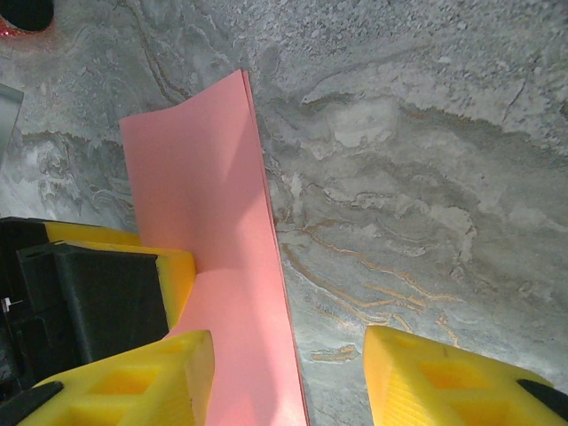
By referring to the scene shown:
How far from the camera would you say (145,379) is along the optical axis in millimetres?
71

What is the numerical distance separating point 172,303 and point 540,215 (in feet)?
0.462

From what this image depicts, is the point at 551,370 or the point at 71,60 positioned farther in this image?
the point at 71,60

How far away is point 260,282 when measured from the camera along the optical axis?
0.540ft

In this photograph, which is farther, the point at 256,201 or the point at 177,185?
the point at 177,185

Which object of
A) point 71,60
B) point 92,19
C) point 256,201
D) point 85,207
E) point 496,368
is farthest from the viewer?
point 85,207

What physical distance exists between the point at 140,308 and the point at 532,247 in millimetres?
141

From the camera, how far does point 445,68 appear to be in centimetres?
10.1

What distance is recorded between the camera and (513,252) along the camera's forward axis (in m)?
0.097

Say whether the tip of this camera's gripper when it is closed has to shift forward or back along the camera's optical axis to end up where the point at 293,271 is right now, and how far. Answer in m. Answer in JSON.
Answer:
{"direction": "forward", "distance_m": 0.057}

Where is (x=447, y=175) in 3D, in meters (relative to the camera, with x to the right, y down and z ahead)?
(0.050, -0.012, 0.105)

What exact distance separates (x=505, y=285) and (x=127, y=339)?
0.139 metres

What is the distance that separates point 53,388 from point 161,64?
17.0cm

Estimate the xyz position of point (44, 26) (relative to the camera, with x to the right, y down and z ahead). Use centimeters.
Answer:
(-18.3, -14.2, 26.1)

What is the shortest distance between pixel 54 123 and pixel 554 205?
34.7 centimetres

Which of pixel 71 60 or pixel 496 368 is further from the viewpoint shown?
pixel 71 60

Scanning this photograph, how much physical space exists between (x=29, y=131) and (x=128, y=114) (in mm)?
198

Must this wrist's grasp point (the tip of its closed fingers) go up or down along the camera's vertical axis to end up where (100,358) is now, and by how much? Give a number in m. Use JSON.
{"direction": "down", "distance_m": 0.022}

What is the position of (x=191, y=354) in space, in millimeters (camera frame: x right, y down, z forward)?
(-20, 31, 75)

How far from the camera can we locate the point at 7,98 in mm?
124

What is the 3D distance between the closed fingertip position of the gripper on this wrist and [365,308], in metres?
0.048

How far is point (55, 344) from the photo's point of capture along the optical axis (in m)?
0.129

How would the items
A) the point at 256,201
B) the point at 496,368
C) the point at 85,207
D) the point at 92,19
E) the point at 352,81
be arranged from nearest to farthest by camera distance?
the point at 496,368 < the point at 352,81 < the point at 256,201 < the point at 92,19 < the point at 85,207

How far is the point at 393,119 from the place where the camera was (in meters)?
0.113

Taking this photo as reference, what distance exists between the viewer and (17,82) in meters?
0.341

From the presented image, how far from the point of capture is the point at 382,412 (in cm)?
7.9

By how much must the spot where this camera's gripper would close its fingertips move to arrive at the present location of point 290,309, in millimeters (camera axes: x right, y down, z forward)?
(1, 7, 61)
